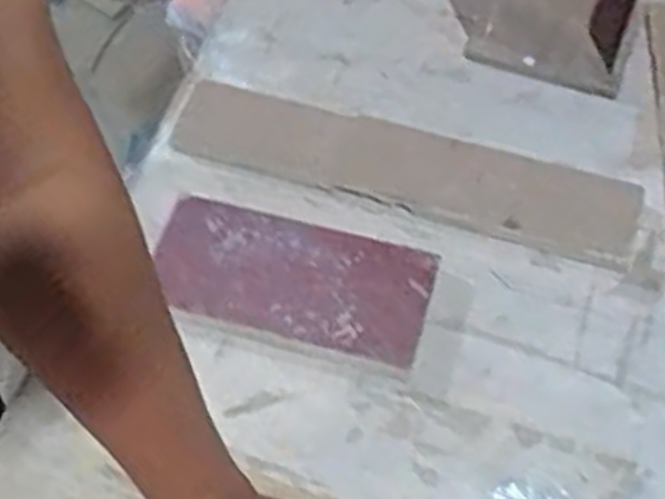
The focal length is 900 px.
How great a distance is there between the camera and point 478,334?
615 mm

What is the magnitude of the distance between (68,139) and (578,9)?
21.06 inches

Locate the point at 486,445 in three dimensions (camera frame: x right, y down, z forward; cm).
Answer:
(9.8, 12.4, 57.7)

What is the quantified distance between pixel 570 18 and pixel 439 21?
10.4 centimetres

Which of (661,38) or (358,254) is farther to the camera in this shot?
(661,38)

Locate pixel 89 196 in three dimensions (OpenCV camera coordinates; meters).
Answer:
(-0.092, -0.020, 0.337)

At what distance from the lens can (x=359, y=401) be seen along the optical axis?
1.939 feet

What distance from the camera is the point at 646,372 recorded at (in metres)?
0.600

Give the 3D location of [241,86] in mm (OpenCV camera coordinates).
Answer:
(-72, -129, 713)

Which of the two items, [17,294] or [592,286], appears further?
[592,286]

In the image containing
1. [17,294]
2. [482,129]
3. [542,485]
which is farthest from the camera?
[482,129]

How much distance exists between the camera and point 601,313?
62.1 centimetres

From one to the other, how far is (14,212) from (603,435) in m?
0.402

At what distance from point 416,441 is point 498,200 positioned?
7.22 inches

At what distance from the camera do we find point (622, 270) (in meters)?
0.632

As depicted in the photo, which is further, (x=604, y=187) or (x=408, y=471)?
(x=604, y=187)

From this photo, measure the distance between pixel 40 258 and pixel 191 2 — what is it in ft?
1.960

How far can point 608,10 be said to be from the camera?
738 millimetres

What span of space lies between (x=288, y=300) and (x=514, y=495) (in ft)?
0.620

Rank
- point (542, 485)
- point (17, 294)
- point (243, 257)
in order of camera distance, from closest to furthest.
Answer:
point (17, 294)
point (542, 485)
point (243, 257)

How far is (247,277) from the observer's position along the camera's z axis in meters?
0.612

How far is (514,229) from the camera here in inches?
25.27

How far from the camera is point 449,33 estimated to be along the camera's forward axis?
2.442ft
